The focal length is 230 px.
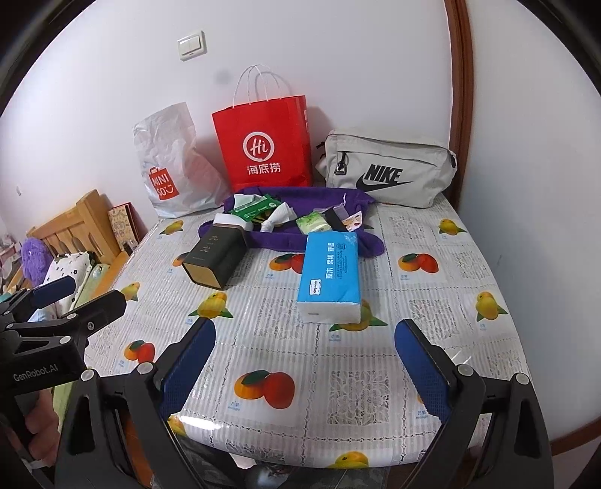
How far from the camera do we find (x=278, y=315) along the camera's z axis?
36.2 cm

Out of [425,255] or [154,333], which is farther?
[425,255]

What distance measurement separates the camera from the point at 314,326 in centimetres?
33.9

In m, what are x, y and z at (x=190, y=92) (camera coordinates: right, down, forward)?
(-0.361, -0.514, 0.526)

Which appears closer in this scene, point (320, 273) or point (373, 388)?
point (373, 388)

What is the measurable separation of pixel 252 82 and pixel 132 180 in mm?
623

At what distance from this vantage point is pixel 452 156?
53.2cm

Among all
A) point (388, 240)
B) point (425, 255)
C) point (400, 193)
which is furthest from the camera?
point (400, 193)

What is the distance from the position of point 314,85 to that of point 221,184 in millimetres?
400

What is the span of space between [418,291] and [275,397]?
284mm

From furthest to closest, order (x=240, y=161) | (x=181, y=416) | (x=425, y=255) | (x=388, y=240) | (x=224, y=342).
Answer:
(x=240, y=161), (x=388, y=240), (x=425, y=255), (x=224, y=342), (x=181, y=416)

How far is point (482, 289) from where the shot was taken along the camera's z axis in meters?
0.338

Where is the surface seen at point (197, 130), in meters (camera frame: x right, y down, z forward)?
(-0.352, -0.409, 0.614)

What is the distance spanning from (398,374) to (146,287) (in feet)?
1.702

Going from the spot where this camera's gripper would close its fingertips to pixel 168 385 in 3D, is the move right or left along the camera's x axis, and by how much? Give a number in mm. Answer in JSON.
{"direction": "left", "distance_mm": 50}

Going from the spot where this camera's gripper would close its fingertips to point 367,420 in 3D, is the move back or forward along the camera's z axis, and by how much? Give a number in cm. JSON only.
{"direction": "forward", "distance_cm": 9.4}

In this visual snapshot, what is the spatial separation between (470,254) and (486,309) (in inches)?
5.75

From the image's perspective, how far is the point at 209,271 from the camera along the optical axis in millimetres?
375

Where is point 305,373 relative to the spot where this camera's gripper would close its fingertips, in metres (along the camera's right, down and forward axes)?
(-0.001, 0.122, 0.156)

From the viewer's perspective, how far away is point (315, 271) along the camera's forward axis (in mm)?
343

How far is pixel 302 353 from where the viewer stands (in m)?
0.307

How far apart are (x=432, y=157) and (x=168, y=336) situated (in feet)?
2.324

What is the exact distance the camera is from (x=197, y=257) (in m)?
0.389

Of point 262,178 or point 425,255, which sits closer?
point 425,255

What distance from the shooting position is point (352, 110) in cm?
57.7

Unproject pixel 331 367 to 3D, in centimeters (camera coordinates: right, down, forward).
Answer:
(3.6, 15.1, 28.7)

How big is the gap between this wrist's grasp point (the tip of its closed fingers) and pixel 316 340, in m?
0.209
